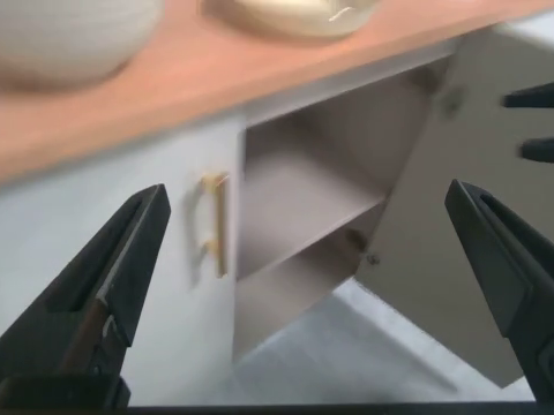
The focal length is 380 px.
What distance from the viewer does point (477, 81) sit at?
18.51 inches

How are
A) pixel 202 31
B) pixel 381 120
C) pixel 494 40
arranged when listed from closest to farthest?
pixel 202 31, pixel 494 40, pixel 381 120

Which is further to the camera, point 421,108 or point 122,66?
point 421,108

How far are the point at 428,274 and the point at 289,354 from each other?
1.266 feet

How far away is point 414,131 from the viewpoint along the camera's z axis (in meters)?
0.576

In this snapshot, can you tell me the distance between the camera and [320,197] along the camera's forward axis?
2.160 ft

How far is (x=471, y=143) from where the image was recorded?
1.704ft

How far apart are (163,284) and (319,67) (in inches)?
10.47

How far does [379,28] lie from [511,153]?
0.876ft

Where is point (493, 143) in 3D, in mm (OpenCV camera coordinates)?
(290, -86, 500)

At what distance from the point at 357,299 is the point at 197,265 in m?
0.688

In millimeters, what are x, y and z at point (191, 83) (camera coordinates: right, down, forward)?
(-56, -81, 248)

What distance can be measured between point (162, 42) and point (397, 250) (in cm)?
57.9

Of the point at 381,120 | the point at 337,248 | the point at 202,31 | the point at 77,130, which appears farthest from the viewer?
the point at 337,248

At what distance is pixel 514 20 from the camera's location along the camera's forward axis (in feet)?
1.585

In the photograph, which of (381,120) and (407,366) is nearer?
(381,120)

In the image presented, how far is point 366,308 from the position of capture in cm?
99.7

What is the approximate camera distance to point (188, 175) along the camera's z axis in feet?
1.051

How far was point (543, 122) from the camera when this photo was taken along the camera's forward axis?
44.9cm

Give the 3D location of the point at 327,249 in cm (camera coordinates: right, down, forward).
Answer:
(12.0, 10.1, 90.6)

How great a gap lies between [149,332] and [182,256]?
5.14 inches

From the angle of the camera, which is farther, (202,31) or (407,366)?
(407,366)

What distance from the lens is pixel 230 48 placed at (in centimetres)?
29.3
